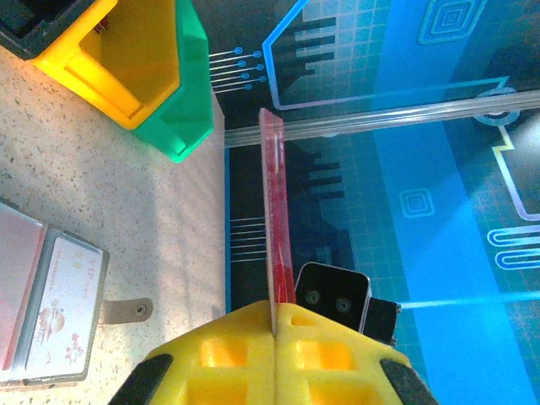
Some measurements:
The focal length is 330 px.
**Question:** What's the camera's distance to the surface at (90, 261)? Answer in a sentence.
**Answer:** Measured from the camera, the surface at (90, 261) is 26.4 cm away.

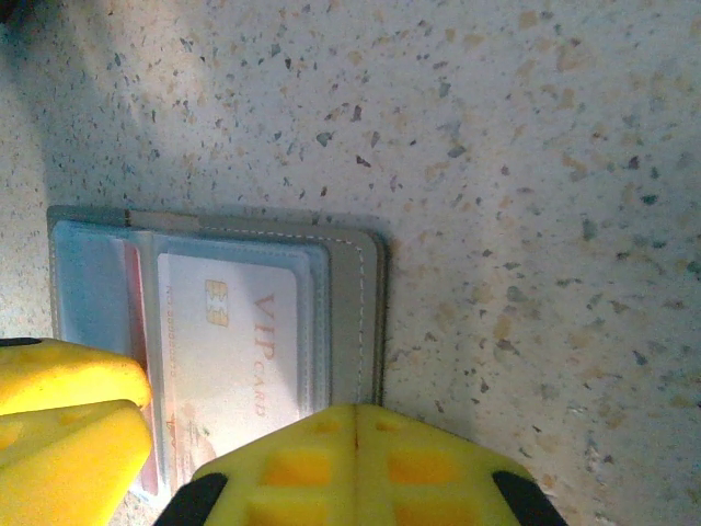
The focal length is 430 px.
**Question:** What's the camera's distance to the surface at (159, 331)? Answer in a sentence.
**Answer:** Measured from the camera, the surface at (159, 331) is 12.7 cm away.

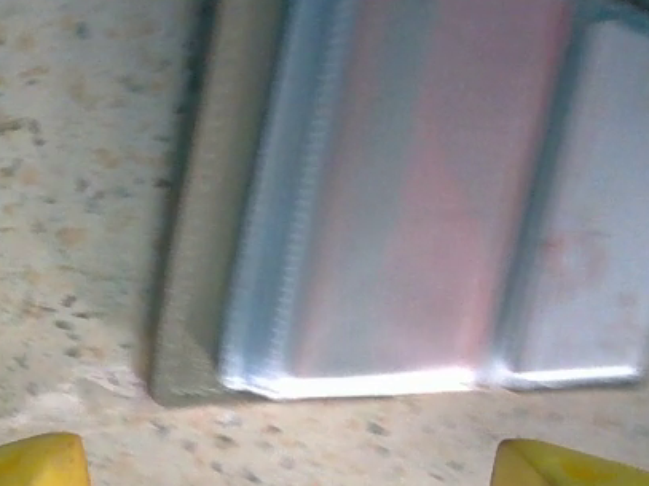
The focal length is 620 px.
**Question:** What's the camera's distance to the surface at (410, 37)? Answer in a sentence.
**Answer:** Measured from the camera, the surface at (410, 37) is 11.7 cm away.

